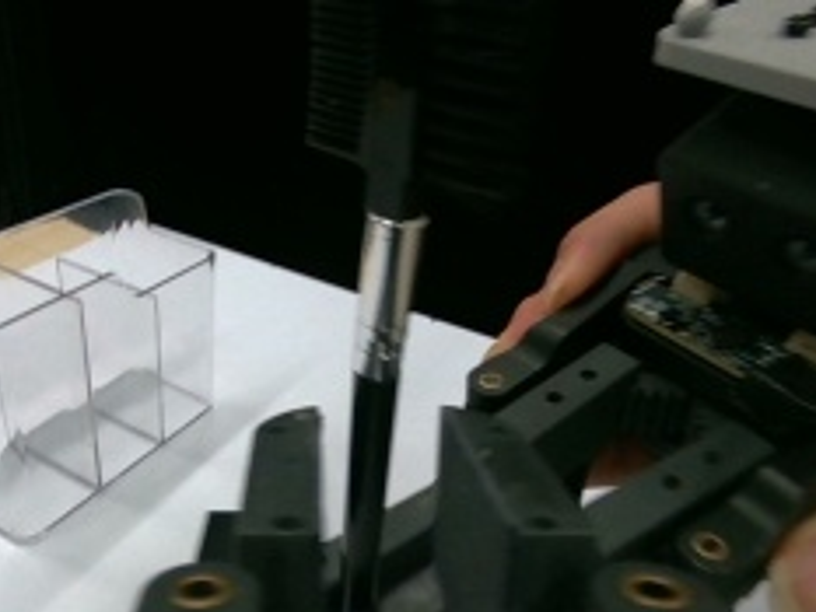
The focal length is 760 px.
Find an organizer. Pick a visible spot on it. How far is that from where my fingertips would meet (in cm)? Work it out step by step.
Where the fingertips would meet: at (387, 463), depth ≈ 11.2 cm
Organizer: at (54, 319), depth ≈ 26.9 cm
Ahead = object depth - fingertip depth = 26.9 - 11.2 = 15.7 cm
Right of the fingertips ≈ -10.3 cm
Down from the fingertips ≈ -4.2 cm
Straight-line distance = sqrt(ahead^2 + right^2 + down^2) = sqrt(15.7^2 + (-10.3)^2 + (-4.2)^2) = 19.2 cm
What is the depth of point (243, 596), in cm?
6.7
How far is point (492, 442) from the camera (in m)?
0.089
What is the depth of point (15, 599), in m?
0.283
